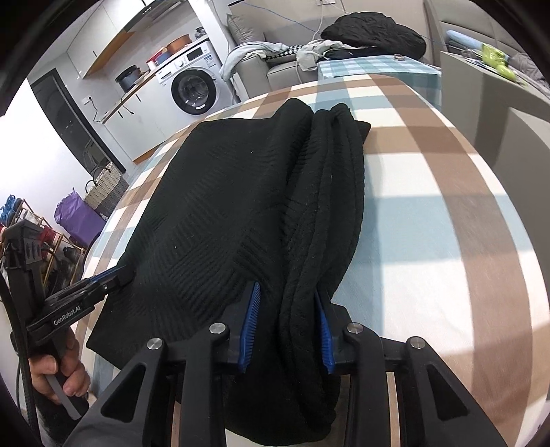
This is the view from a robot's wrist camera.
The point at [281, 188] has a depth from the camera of 7 in.
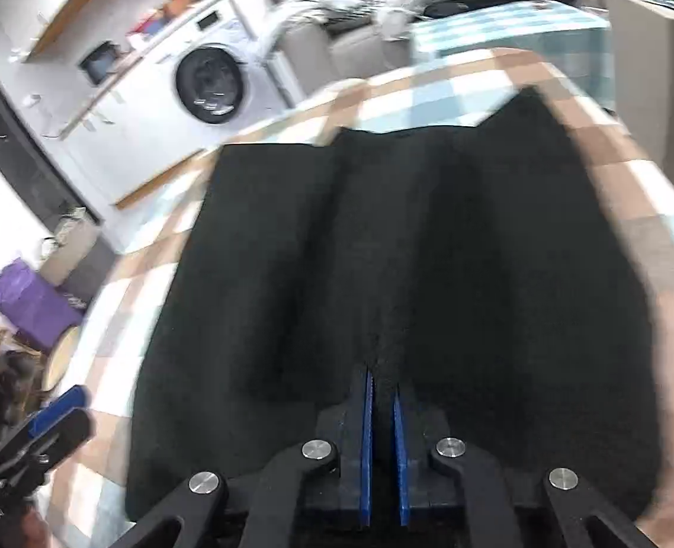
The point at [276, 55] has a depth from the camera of 66 in.
